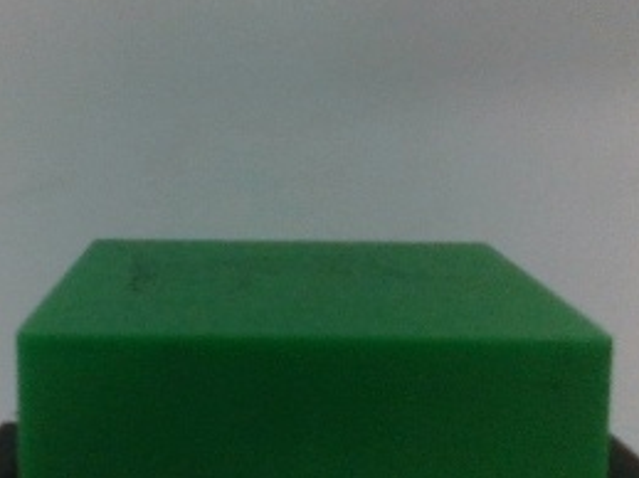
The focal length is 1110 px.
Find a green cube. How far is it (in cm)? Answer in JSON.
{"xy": [314, 407], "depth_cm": 9.6}
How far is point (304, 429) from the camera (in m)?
0.097
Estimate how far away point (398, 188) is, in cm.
20.2
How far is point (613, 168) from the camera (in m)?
0.201
